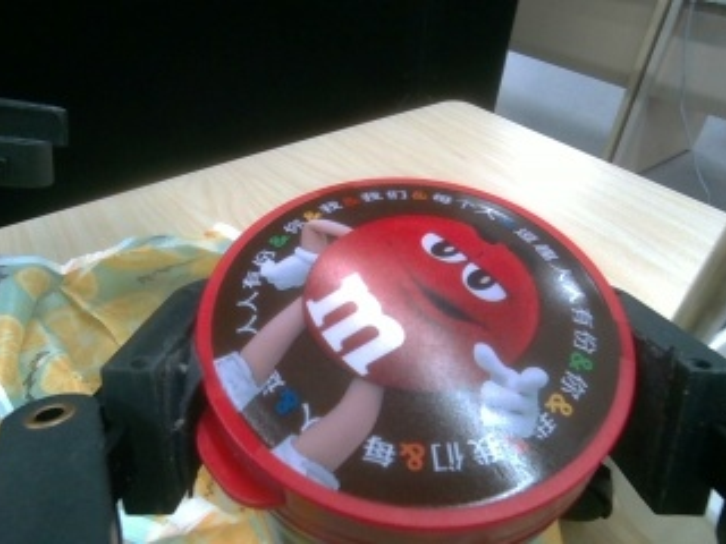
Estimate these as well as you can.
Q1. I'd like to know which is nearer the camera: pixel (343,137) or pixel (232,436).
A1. pixel (232,436)

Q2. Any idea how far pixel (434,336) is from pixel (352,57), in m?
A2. 1.382

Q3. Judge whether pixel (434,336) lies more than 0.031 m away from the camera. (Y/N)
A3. Y

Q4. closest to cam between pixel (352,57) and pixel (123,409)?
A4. pixel (123,409)

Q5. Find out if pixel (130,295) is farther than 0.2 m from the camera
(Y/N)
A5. Y

